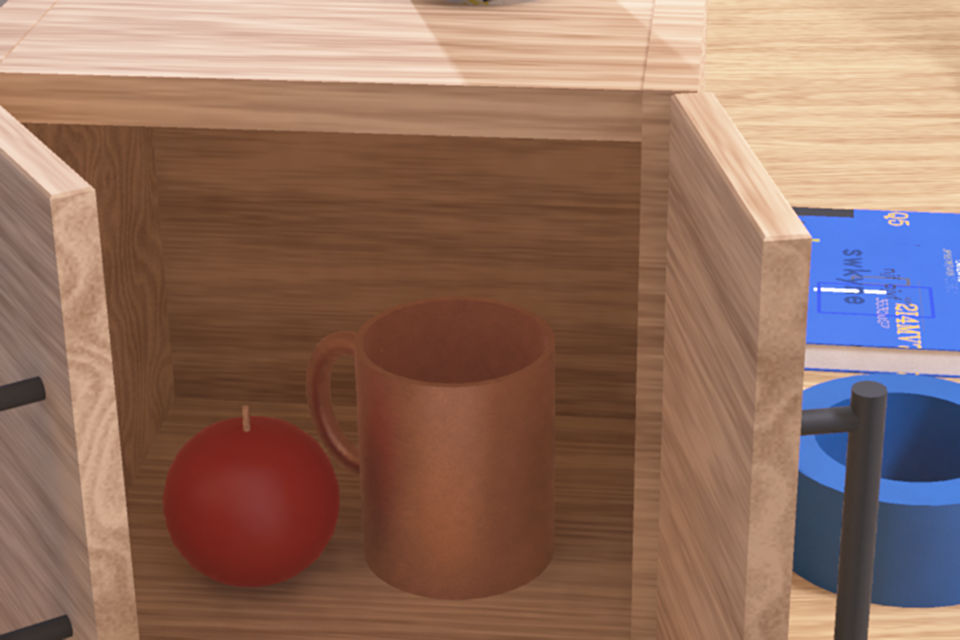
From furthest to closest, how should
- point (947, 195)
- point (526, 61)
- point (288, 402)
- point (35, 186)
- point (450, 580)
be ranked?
point (947, 195)
point (288, 402)
point (450, 580)
point (526, 61)
point (35, 186)

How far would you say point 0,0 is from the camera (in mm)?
4217

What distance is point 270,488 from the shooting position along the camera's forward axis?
32.55 inches

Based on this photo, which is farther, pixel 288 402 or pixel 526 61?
pixel 288 402

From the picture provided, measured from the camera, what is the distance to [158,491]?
928mm

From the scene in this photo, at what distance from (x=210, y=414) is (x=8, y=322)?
0.283 meters

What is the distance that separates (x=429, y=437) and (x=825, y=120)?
1.997ft

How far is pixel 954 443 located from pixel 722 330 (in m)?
0.305

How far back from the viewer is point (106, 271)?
2.896ft

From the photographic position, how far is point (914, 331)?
1060 millimetres

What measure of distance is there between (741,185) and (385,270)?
343mm

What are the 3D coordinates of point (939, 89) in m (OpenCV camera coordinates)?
(0.295, -0.148, 1.403)

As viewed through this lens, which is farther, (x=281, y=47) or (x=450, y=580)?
(x=450, y=580)

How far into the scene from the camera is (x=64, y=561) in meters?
0.721

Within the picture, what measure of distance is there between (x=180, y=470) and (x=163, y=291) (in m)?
0.154

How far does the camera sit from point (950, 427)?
93.3 cm

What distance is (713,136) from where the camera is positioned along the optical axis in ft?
2.214

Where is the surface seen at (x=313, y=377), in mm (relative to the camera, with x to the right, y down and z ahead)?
(-68, 23, 892)

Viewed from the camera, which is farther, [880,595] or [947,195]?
[947,195]

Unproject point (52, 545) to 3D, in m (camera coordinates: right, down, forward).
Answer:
(-0.143, 0.075, 0.729)

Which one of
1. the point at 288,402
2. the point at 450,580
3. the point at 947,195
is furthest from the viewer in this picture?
the point at 947,195

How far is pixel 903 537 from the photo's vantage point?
2.822 feet

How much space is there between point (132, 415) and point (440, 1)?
0.805 ft
